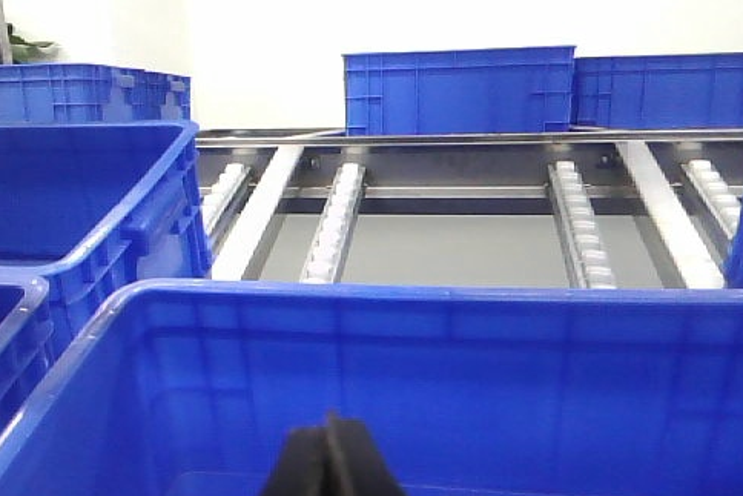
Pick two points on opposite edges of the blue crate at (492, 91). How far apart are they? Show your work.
Real size ≈ 41.5 cm
Edges: (345, 94), (571, 88)
Size in the image = √((571 - 345)² + (94 - 88)²) = 226 px
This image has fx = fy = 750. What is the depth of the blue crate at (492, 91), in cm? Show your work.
Distance from the camera = focal length · real size / size in the image = 750 · 41.5 / 226 = 137.7 cm
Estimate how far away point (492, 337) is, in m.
0.463
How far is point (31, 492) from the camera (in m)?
0.373
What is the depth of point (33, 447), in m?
0.376
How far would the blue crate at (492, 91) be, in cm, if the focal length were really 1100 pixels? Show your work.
Distance from the camera = focal length · real size / size in the image = 1100 · 41.5 / 226 = 202.0 cm
